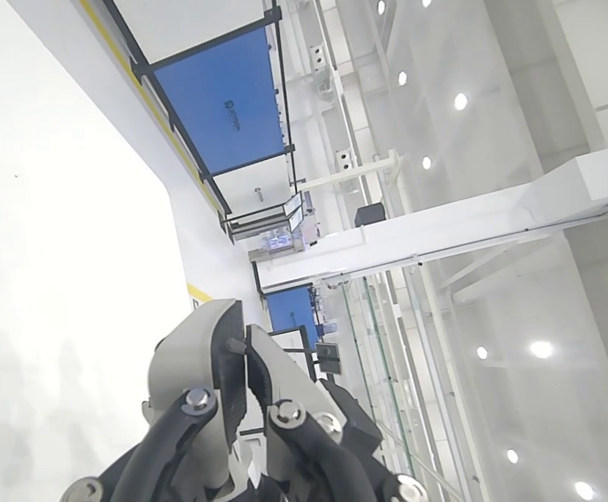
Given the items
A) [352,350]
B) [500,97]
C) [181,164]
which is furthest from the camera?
[352,350]

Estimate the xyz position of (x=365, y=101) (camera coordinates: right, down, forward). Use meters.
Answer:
(0.707, -1.876, 5.008)

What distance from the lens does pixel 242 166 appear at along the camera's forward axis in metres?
2.937

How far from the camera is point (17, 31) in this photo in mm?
350

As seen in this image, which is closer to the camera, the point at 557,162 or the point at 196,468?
the point at 196,468

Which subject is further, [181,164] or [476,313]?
[476,313]

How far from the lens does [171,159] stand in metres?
2.400

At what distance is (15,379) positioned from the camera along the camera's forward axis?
8.59 inches

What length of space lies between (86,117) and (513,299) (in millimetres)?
4126

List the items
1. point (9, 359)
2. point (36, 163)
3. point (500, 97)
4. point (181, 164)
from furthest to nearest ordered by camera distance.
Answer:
point (500, 97) > point (181, 164) > point (36, 163) > point (9, 359)

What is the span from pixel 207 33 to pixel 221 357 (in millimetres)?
2284

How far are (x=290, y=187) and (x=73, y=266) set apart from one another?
10.509 feet

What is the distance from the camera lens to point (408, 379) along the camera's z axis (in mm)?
4716

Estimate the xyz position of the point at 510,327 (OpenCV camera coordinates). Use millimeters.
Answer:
(2079, 864, 3803)

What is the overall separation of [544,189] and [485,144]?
0.988m

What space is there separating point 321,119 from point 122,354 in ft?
15.377

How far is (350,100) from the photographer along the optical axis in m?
5.105

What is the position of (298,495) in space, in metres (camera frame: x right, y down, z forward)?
(-0.001, 0.062, 0.074)

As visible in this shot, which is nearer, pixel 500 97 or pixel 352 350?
pixel 500 97

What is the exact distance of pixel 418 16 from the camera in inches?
173.56

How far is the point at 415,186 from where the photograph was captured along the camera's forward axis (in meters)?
4.704

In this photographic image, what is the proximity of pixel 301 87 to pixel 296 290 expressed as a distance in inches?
103.16

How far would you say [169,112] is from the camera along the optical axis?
2319 mm
